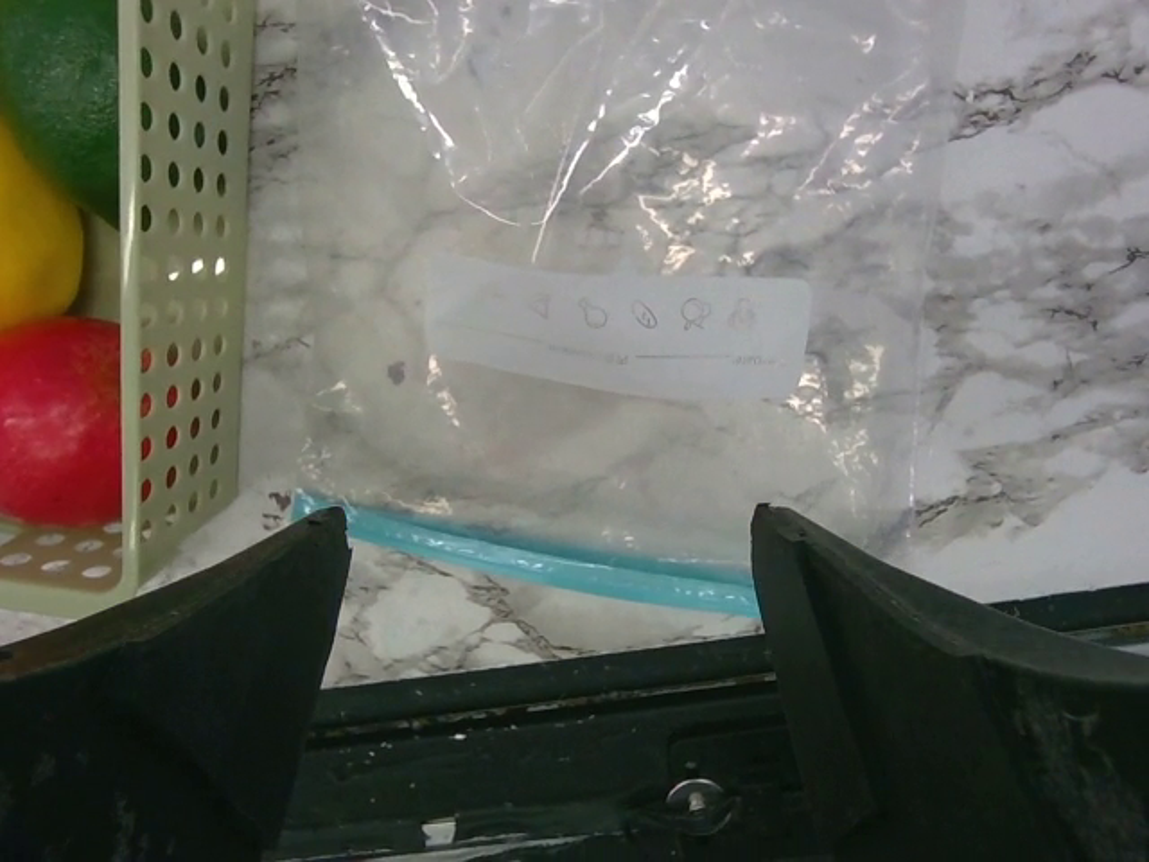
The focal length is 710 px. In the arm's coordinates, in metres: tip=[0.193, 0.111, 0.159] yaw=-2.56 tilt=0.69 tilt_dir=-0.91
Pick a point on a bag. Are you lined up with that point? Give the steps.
Bag: at (620, 234)
Going straight down, the gripper lands at: (592, 420)
Gap right in the picture ≈ 0.013 m
Gap up in the picture ≈ 0.074 m
Picture right, in the arm's axes = (cos(yaw), sin(yaw)) = (cos(-2.56), sin(-2.56)) = (-0.836, -0.549)
Picture up, in the arm's axes = (-sin(yaw), cos(yaw)) = (0.549, -0.836)
Move = gap right · picture right + gap up · picture up = 0.013 · (-0.836, -0.549) + 0.074 · (0.549, -0.836) = (0.030, -0.069) m
Target = tip + move = (0.193, 0.111) + (0.030, -0.069) = (0.223, 0.042) m
Distance to move = √(0.030² + (-0.069)²) = 0.075 m
Lined up (within 0.02 m)? 0.075 ≥ 0.02, so no
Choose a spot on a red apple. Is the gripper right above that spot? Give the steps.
Red apple: at (61, 360)
Going straight down, the gripper lands at: (592, 420)
Gap right in the picture ≈ -0.173 m
Gap up in the picture ≈ 0.032 m
Picture right, in the arm's axes = (cos(yaw), sin(yaw)) = (cos(-2.56), sin(-2.56)) = (-0.836, -0.549)
Picture up, in the arm's axes = (-sin(yaw), cos(yaw)) = (0.549, -0.836)
Move = gap right · picture right + gap up · picture up = -0.173 · (-0.836, -0.549) + 0.032 · (0.549, -0.836) = (0.162, 0.068) m
Target = tip + move = (0.193, 0.111) + (0.162, 0.068) = (0.355, 0.179) m
Distance to move = √(0.162² + 0.068²) = 0.176 m
Lined up (within 0.02 m)? 0.176 ≥ 0.02, so no
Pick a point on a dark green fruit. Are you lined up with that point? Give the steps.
Dark green fruit: at (58, 43)
Going straight down, the gripper lands at: (592, 420)
Gap right in the picture ≈ -0.156 m
Gap up in the picture ≈ 0.127 m
Picture right, in the arm's axes = (cos(yaw), sin(yaw)) = (cos(-2.56), sin(-2.56)) = (-0.836, -0.549)
Picture up, in the arm's axes = (-sin(yaw), cos(yaw)) = (0.549, -0.836)
Move = gap right · picture right + gap up · picture up = -0.156 · (-0.836, -0.549) + 0.127 · (0.549, -0.836) = (0.200, -0.021) m
Target = tip + move = (0.193, 0.111) + (0.200, -0.021) = (0.393, 0.090) m
Distance to move = √(0.200² + (-0.021)²) = 0.201 m
Lined up (within 0.02 m)? 0.201 ≥ 0.02, so no
